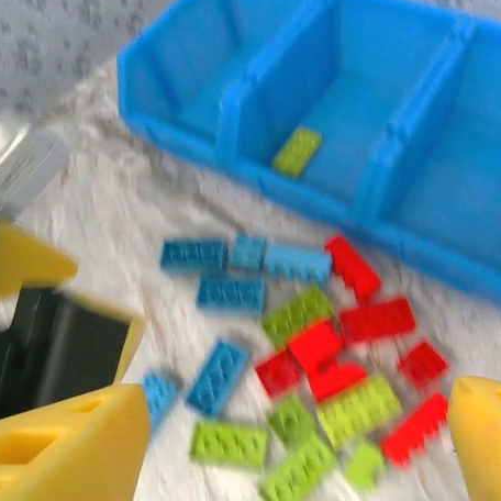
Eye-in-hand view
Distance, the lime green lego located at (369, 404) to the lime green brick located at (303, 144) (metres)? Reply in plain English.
Straight-line distance, the lime green lego located at (369, 404) to the lime green brick located at (303, 144): 0.285 m.
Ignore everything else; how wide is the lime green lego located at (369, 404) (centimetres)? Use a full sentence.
From the image, the width of the lime green lego located at (369, 404) is estimated at 3.5 cm.
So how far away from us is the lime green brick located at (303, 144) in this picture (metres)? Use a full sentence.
The estimated depth of the lime green brick located at (303, 144) from the camera is 0.490 m.
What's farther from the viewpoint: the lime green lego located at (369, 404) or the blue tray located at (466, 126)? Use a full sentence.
Of the two, the lime green lego located at (369, 404) and the blue tray located at (466, 126), the farther is the blue tray.
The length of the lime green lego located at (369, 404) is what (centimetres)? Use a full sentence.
The actual length of the lime green lego located at (369, 404) is close to 6.5 cm.
